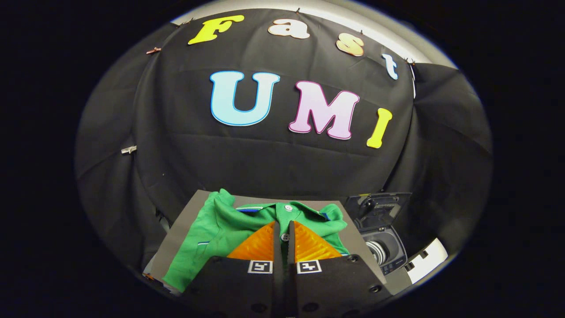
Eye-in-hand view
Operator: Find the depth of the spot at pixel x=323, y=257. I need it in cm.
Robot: 8
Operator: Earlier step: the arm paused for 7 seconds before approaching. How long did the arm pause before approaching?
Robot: 7 seconds
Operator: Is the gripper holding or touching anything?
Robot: The gripper's fingers are at the green garment, but it isn't clear whether they are gripping it.
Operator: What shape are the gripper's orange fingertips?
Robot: The orange fingertips look roughly triangular.
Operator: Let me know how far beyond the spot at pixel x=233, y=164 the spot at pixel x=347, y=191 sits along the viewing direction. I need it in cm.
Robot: 18
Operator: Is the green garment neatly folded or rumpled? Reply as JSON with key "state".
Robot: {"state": "rumpled"}
